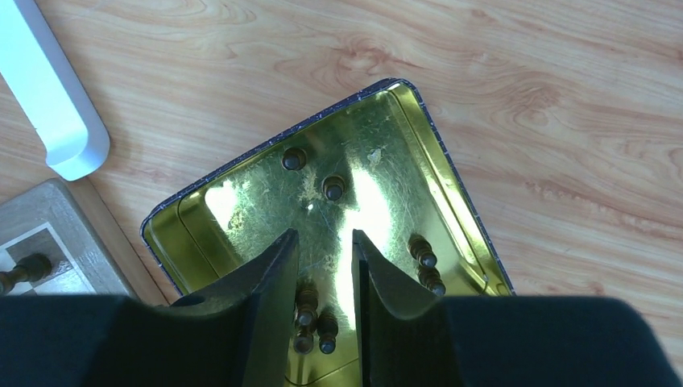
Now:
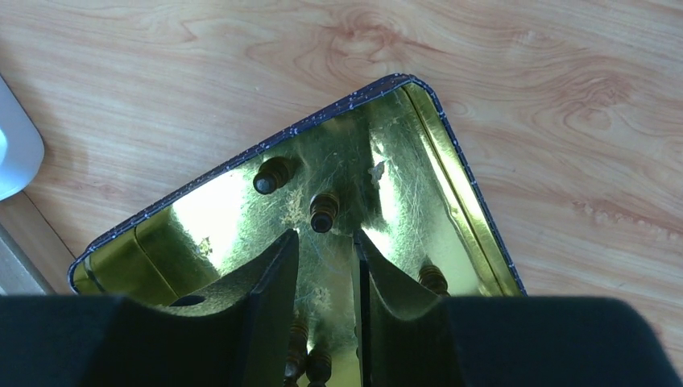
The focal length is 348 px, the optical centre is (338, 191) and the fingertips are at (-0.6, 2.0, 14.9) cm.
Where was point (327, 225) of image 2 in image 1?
[338, 194]
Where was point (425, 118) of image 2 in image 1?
[410, 116]
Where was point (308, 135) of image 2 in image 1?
[321, 127]
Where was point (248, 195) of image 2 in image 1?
[272, 176]
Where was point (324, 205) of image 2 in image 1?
[335, 181]
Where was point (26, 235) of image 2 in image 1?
[91, 210]
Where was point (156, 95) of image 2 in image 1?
[203, 99]
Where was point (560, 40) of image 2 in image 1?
[506, 60]
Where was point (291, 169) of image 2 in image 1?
[307, 155]
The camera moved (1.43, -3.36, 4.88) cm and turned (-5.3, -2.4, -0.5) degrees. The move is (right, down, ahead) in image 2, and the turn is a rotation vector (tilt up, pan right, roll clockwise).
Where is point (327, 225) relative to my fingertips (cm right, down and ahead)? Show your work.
In image 1: (338, 194)
Lens distortion: small
Without the rotation = (338, 194) rotated by (5.3, 2.4, 0.5) degrees = (353, 162)
Parallax in y = 162 - 225 = -63 px
Pixels from centre = 162 - 191 = -29 px
Depth = (focal length × move down - pixels from centre × move ahead) / parallax = (348 × (-3.36) - (-29) × 4.88) / (-63) = (-1169.28 - (-141.52)) / (-63) = -1027.76 / (-63) = 16.3 cm
Right of the camera = (x - centre x) × depth / focal length = (327 - 338) × 16.3 / 348 = -0.5 cm
Down from the camera = (y - centre y) × depth / focal length = (225 - 191) × 16.3 / 348 = 1.6 cm
Offset = (right, down, depth) - fingertips = (-0.5, 1.6, 16.3) - (-0.6, 2.0, 14.9) = (0.1, -0.4, 1.4) cm
Is that point where the fingertips would close? maybe
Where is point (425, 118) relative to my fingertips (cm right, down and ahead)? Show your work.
In image 1: (410, 116)
Lens distortion: small
Without the rotation = (410, 116) rotated by (5.3, 2.4, 0.5) degrees = (428, 81)
Parallax in y = 81 - 118 = -37 px
Pixels from centre = 81 - 191 = -110 px
Depth = (focal length × move down - pixels from centre × move ahead) / parallax = (348 × (-3.36) - (-110) × 4.88) / (-37) = (-1169.28 - (-536.8)) / (-37) = -632.48 / (-37) = 17.1 cm
Right of the camera = (x - centre x) × depth / focal length = (425 - 338) × 17.1 / 348 = 4.3 cm
Down from the camera = (y - centre y) × depth / focal length = (118 - 191) × 17.1 / 348 = -3.6 cm
Offset = (right, down, depth) - fingertips = (4.3, -3.6, 17.1) - (-0.6, 2.0, 14.9) = (4.9, -5.6, 2.2) cm
Is that point where the fingertips would close? no
